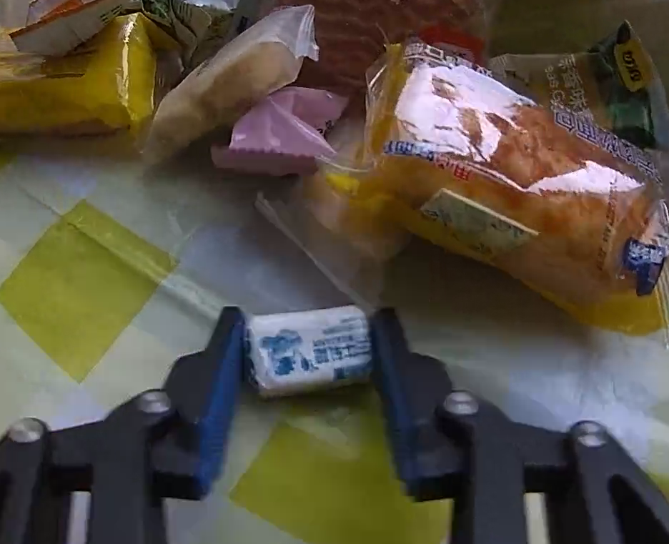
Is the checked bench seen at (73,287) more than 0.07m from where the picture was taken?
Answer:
yes
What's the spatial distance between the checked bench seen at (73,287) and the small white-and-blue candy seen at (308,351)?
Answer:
Just about 8.6cm.
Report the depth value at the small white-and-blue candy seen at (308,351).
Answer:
Depth: 11.4cm.
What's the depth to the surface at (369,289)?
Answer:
I'd estimate 13.9cm.
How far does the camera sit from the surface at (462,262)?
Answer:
14.6cm or so.
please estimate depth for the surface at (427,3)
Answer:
Roughly 15.1cm.
